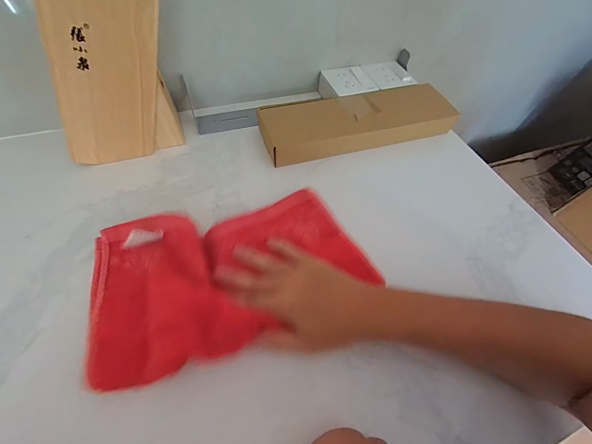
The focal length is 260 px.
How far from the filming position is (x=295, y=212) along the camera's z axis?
1.144 feet

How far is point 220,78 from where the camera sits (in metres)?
0.475

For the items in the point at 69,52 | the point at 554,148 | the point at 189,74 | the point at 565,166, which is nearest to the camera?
the point at 69,52

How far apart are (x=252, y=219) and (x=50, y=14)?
0.283m

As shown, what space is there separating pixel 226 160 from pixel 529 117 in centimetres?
129.3

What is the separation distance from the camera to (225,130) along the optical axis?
45.6cm

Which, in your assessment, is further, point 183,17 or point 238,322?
point 183,17

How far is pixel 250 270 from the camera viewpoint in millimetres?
293

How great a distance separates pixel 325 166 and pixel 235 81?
24.3 cm

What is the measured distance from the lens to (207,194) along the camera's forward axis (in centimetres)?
38.3

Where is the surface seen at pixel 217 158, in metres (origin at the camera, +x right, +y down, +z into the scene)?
(-0.125, -0.101, 0.420)

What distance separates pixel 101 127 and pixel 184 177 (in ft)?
0.394

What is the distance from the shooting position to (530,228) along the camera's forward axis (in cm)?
38.5

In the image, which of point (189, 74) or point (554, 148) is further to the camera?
point (554, 148)

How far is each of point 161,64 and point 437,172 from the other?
0.467 metres

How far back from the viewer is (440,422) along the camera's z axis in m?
0.251

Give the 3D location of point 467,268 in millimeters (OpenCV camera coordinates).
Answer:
(225, 62, 347)

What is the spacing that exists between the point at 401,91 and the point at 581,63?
86.1cm

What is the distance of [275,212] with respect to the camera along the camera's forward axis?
1.130 feet

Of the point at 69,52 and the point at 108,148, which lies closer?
the point at 69,52

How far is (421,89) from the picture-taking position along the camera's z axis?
515mm

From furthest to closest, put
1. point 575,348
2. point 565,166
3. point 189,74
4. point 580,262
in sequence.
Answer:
point 565,166 > point 189,74 > point 580,262 > point 575,348

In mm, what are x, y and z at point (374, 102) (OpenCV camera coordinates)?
(142, -214, 473)
